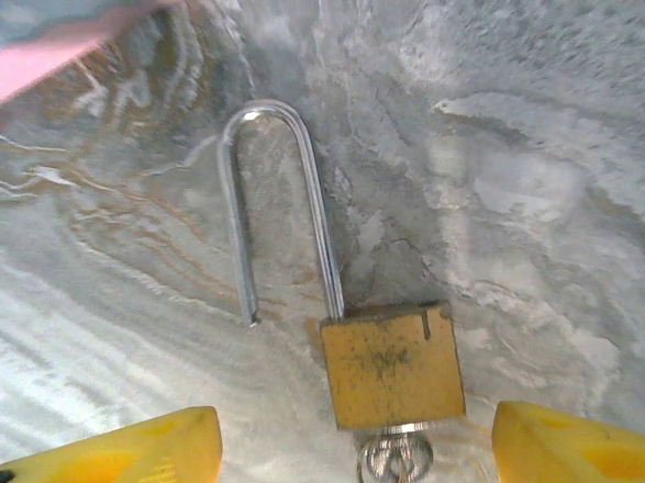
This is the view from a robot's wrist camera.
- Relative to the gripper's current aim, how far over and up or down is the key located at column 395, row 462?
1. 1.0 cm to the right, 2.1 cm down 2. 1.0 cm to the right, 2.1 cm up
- 1.
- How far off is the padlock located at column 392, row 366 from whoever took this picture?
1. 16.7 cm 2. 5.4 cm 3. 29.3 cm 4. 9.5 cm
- 4.
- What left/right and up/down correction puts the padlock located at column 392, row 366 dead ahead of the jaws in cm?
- 0.8 cm to the right, 1.1 cm up
